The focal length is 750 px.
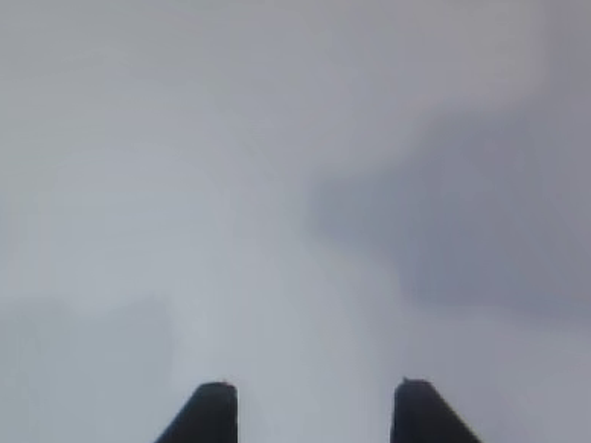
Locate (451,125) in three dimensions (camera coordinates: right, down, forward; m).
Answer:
(0.053, -0.033, 0.256)

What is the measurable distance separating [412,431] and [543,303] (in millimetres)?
158

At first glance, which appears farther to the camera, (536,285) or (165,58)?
(165,58)

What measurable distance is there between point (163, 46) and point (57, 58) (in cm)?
3.9

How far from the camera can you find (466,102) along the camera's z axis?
0.257 metres

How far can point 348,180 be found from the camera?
0.256 metres

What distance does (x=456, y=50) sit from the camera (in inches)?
10.25

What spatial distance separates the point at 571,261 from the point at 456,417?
6.17 inches

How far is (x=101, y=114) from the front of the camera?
0.269 m

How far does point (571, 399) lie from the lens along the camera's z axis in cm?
23.7

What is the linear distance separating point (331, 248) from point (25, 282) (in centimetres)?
10.7

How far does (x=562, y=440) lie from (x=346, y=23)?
157mm

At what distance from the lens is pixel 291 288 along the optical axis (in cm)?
25.2

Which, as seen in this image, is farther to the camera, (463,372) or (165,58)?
(165,58)

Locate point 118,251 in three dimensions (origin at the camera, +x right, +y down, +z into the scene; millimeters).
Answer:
(-61, 11, 260)

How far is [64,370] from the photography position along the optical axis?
0.255m

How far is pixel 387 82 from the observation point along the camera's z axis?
261mm

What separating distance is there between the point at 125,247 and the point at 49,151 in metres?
0.045

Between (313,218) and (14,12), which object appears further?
(14,12)

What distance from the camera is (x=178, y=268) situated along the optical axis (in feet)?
0.842

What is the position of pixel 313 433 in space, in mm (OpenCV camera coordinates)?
(6, 69, 243)
